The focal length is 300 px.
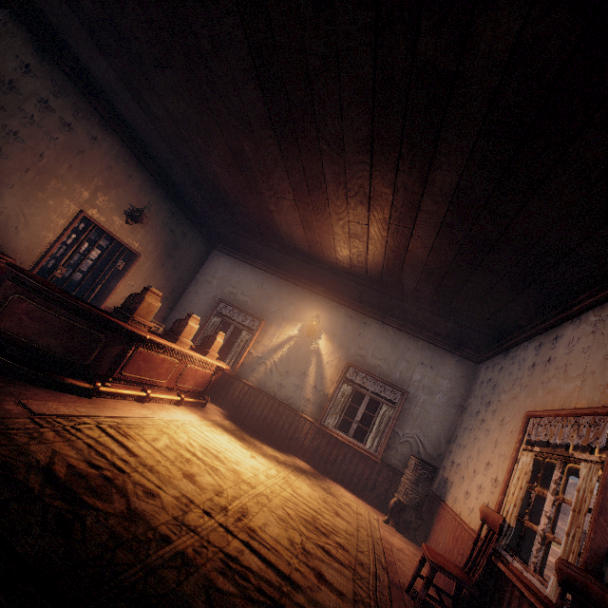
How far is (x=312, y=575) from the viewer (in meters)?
2.64

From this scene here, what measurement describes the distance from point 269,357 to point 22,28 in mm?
6993

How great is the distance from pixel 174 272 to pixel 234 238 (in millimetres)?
1890

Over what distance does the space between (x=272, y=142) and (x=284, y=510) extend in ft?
15.2

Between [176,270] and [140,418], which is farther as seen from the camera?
[176,270]

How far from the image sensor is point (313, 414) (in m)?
7.21

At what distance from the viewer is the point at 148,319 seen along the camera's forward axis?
14.9 ft

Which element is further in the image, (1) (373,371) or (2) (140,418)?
(1) (373,371)

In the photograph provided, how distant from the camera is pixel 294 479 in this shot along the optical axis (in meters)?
5.04

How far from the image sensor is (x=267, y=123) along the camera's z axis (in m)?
3.77

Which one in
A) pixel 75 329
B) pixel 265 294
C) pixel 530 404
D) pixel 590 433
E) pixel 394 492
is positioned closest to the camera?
pixel 590 433

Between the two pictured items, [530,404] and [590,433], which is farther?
[530,404]

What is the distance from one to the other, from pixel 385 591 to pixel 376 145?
15.1 feet

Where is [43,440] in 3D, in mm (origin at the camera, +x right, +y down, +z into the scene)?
(-2081, 1088, 2426)

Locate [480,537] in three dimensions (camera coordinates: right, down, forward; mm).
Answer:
(2142, 2835, 3695)

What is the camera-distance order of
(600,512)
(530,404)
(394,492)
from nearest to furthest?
(600,512)
(530,404)
(394,492)

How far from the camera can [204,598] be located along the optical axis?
179cm

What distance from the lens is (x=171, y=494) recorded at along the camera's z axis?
2.66 meters

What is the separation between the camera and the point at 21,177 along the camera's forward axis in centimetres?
471

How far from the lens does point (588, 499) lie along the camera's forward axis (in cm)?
237

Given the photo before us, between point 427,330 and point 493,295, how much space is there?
268 centimetres

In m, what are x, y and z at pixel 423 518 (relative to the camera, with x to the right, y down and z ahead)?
(2.16, 3.89, 5.52)

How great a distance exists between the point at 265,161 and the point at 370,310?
4.59 meters
